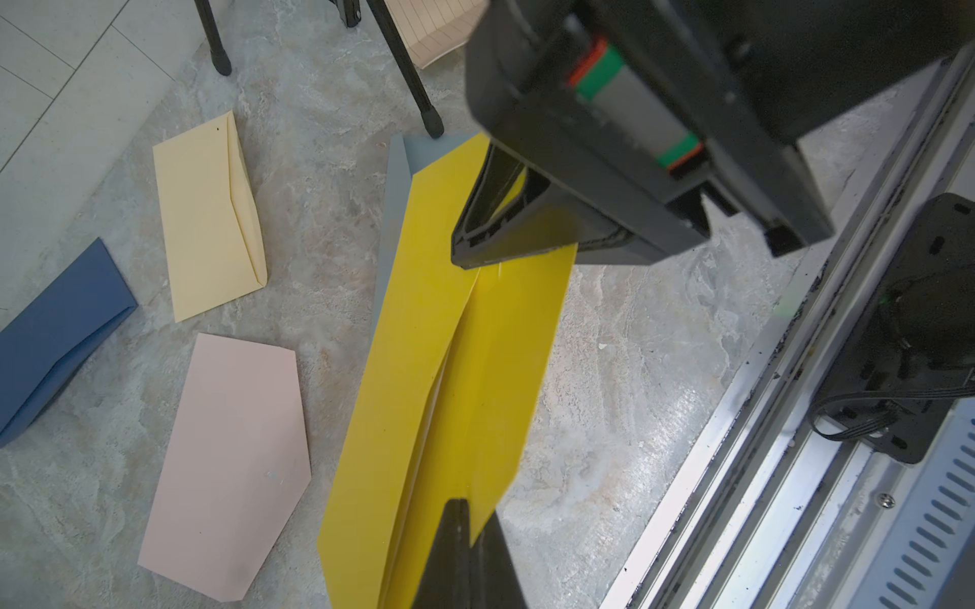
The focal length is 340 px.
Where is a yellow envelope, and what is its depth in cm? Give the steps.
Position in the image: (211, 227)
Endpoints: (195, 127), (222, 303)
Size in pixels = √((222 − 195)² + (303 − 127)²) = 178 px
Physical size ≈ 21.1 cm
Distance = focal length × physical size / size in pixels = 340 × 21.1 / 178 = 40.3 cm
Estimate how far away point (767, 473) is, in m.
0.269
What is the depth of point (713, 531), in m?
0.270
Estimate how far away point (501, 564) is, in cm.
6.8
